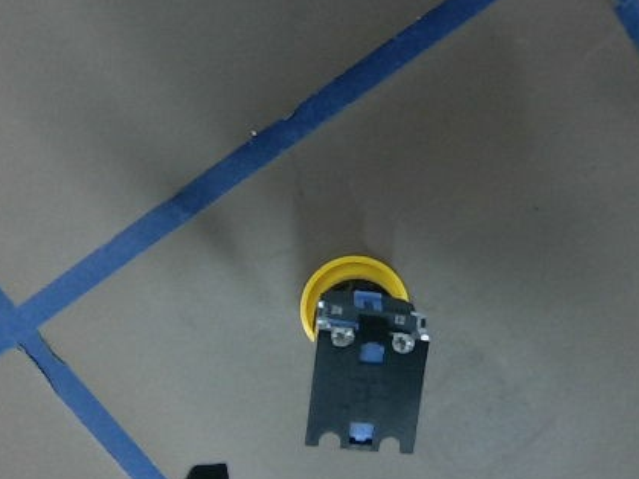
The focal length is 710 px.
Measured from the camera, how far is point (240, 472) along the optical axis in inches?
10.62

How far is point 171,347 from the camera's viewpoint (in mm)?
260

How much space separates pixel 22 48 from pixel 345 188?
0.379 feet

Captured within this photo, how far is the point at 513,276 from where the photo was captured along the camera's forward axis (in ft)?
0.84

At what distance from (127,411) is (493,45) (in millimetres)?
184

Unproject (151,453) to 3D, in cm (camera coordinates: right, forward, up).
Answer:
(-6.1, 26.8, -7.9)

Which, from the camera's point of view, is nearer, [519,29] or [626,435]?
[519,29]

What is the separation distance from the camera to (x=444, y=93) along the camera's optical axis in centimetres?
24.2

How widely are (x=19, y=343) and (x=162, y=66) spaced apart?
0.361 feet

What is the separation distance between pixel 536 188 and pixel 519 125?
0.02 meters

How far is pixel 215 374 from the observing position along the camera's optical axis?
0.860ft

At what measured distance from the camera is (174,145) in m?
0.25

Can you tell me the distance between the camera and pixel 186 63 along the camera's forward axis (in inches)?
9.47

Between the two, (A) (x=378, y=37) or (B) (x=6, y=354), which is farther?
(B) (x=6, y=354)

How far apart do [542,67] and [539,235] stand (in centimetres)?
6.0

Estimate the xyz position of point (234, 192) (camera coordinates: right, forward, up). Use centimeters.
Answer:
(-2.9, 24.9, 1.6)

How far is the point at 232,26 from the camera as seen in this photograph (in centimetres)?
23.8

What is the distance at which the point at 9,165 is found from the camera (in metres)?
0.25

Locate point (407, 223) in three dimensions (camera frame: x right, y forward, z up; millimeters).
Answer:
(32, 251, 6)

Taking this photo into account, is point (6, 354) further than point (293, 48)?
Yes

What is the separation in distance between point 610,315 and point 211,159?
0.515ft
